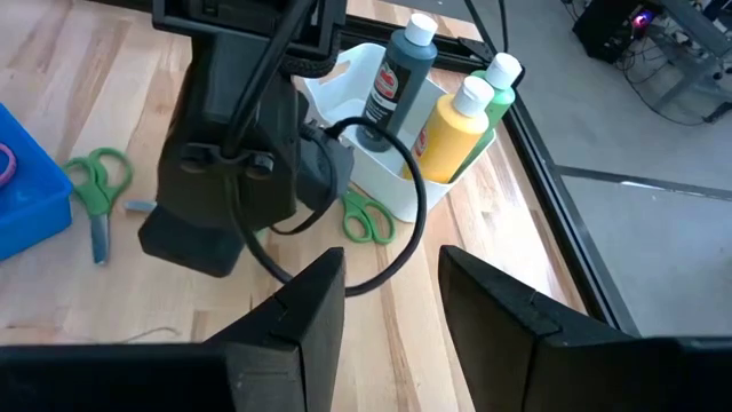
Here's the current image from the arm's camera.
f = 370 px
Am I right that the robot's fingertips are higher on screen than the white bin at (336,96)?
no

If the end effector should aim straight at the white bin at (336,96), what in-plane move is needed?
45 millimeters to the left, 19 millimeters up

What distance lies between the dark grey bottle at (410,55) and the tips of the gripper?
298 millimeters

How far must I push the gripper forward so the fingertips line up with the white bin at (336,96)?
389 millimeters

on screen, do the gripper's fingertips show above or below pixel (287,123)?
below

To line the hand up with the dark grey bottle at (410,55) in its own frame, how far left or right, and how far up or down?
33 millimeters to the right, 65 millimeters up

